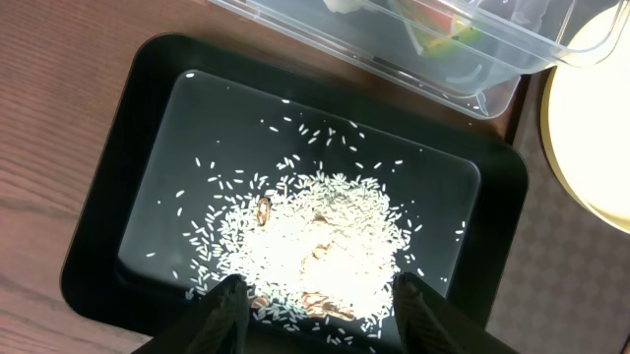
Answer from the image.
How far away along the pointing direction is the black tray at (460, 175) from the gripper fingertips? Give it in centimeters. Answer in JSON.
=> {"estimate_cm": 16}
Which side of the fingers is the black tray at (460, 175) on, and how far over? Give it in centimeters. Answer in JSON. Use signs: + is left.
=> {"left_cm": -11}
